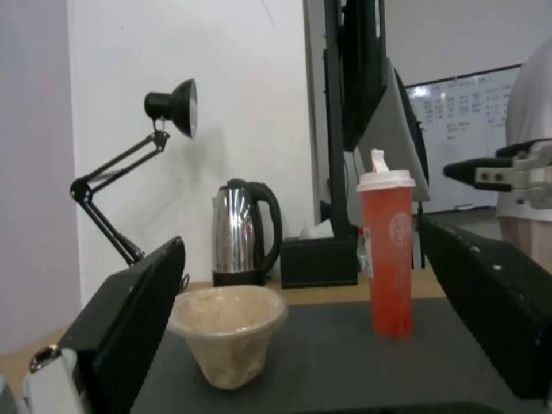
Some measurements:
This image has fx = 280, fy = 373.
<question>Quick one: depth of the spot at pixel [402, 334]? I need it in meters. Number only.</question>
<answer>0.419</answer>
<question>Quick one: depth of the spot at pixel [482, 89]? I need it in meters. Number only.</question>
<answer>2.492</answer>
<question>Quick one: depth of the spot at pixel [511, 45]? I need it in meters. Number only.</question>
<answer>2.513</answer>
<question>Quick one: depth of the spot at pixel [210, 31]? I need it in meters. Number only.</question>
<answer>0.940</answer>
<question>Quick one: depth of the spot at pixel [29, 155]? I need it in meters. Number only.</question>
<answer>0.878</answer>
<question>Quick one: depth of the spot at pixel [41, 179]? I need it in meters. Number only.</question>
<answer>0.909</answer>
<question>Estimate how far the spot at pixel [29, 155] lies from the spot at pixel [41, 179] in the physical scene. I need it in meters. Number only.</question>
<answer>0.064</answer>
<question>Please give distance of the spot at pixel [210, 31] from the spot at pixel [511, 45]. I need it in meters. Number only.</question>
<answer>2.916</answer>
